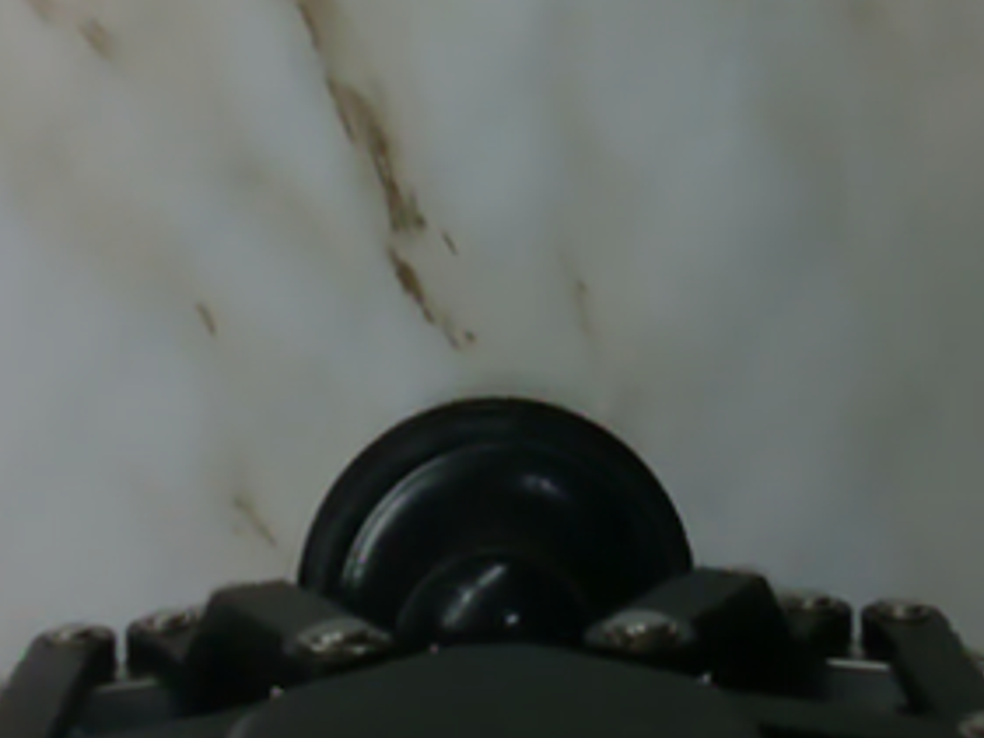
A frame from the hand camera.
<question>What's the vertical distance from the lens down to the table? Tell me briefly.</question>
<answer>It's 364 millimetres up.</answer>
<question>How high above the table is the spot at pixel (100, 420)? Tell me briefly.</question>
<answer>Its height is 0 millimetres.</answer>
